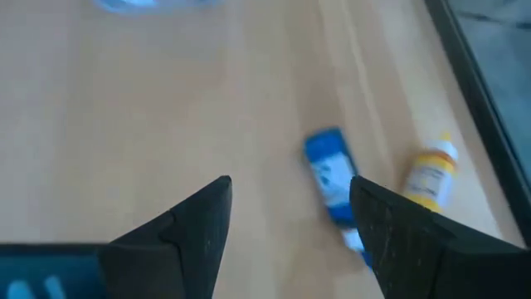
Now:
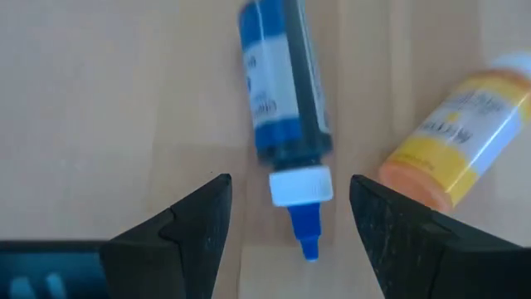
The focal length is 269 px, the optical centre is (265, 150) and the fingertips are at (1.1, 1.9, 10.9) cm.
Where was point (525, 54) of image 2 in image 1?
[444, 141]
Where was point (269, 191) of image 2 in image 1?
[343, 243]
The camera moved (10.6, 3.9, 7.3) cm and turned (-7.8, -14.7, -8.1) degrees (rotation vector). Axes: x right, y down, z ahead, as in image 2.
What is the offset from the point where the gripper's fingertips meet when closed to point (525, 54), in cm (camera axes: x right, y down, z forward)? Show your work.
Same point in image 1: (444, 141)
Lens distortion: small
With the camera's turn undone = (444, 141) rotated by (7.8, 14.7, 8.1) degrees = (572, 135)
Shift in y = 135 − 54 = 81 px
Pixels from centre = 135 − 150 = -15 px
Depth = (focal length × move down − pixels from centre × move ahead) / shift = (269 × 3.9 − (-15) × 7.3) / 81 = (1049.1 − (-109.5)) / 81 = 1158.6 / 81 = 14.3 cm
Right of the camera ≈ 14.0 cm
Down from the camera ≈ -5.1 cm
From the fingertips = (right, down, depth) − fingertips = (14.0, -5.1, 14.3) − (1.1, 1.9, 10.9) = (12.9, -7.0, 3.4) cm
Is that point where the fingertips would close? no
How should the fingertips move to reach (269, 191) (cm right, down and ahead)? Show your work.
Same point in image 1: (343, 243)
Lens distortion: small
With the camera's turn undone = (343, 243) rotated by (7.8, 14.7, 8.1) degrees = (407, 227)
Shift in x = 407 − 269 = 138 px
Pixels from centre = 407 − 265 = 142 px
Depth = (focal length × move right − pixels from centre × move ahead) / shift = (269 × 10.6 − 142 × 7.3) / 138 = (2851.4 − 1036.6) / 138 = 1814.8 / 138 = 13.2 cm
Right of the camera = (x − centre x) × depth / focal length = (269 − 265) × 13.2 / 269 = 0.2 cm
Down from the camera = (y − centre y) × depth / focal length = (191 − 150) × 13.2 / 269 = 2.0 cm
From the fingertips = (right, down, depth) − fingertips = (0.2, 2.0, 13.2) − (1.1, 1.9, 10.9) = (-0.9, 0.1, 2.3) cm
Is that point where the fingertips would close? no
